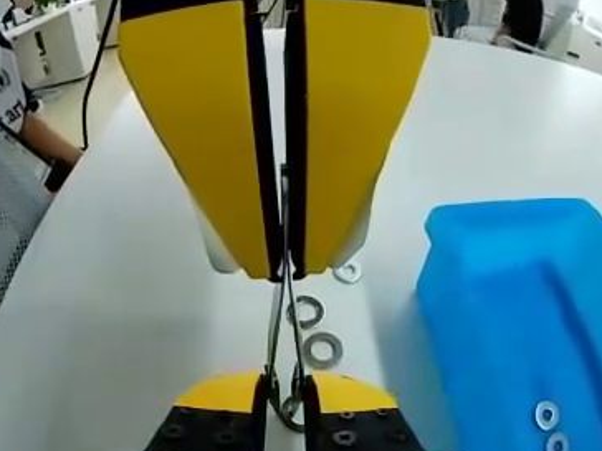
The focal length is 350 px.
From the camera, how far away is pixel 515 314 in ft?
0.55

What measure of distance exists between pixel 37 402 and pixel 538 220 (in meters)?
0.28

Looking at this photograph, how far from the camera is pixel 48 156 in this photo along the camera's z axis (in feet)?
2.10

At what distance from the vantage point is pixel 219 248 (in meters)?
0.06

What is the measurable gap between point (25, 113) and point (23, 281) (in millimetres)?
674

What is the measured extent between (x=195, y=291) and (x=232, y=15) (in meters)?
0.16

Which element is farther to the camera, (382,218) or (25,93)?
(25,93)

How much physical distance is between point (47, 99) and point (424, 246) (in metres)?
3.37

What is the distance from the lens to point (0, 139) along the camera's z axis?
0.635 feet

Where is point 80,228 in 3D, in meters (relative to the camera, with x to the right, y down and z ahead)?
(-0.157, 0.003, 0.214)

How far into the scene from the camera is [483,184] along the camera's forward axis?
252 mm

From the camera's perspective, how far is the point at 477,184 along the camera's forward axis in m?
0.25

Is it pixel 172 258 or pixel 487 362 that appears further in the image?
pixel 172 258

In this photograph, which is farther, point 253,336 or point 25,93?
point 25,93

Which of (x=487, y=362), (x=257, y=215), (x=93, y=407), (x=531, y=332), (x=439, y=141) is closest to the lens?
(x=257, y=215)

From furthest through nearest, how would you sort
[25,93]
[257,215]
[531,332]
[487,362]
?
[25,93] > [531,332] > [487,362] > [257,215]

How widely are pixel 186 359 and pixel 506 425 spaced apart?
5.51 inches

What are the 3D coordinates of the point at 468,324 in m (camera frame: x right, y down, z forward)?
(0.065, 0.039, 0.121)

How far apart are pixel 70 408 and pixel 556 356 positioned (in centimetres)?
25.4

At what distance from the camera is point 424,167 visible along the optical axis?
0.874ft

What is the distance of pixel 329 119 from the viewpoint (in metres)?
0.05

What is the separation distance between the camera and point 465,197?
0.24 meters

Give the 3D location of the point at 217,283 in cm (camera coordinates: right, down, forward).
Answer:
(-4.6, 3.2, 18.7)
